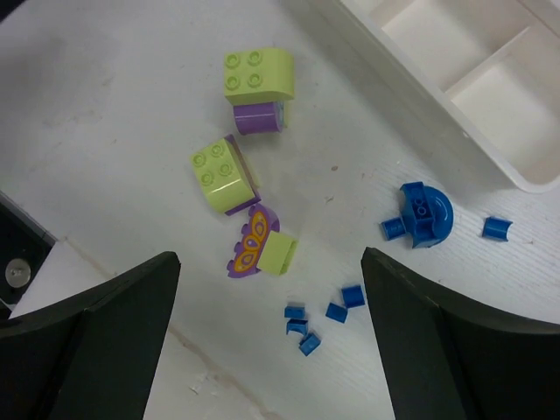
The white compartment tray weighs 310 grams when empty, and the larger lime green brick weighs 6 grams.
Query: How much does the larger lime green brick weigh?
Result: The larger lime green brick weighs 6 grams.
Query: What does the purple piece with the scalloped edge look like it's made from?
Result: Plastic, by the look of it.
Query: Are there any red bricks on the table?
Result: No, none are red.
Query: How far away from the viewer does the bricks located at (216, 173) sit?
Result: 10.2in
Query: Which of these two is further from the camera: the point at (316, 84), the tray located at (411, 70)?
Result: The point at (316, 84)
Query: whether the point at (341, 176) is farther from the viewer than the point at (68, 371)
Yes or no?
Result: Yes
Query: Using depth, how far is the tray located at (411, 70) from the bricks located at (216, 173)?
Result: 6.0in
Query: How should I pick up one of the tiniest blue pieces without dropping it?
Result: Pinch it gently by two opposite sides and lift it slowly.
